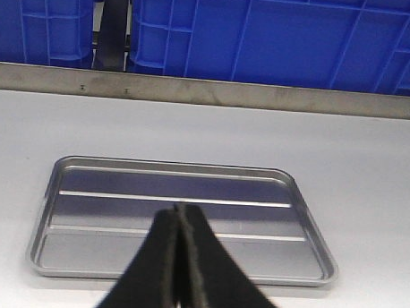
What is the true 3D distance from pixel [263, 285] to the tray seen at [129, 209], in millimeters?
128
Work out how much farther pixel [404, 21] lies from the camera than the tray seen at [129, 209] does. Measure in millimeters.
168
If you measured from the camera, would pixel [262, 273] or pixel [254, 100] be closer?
pixel [262, 273]
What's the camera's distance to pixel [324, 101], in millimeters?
617
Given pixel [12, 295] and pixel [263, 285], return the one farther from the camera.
pixel [263, 285]
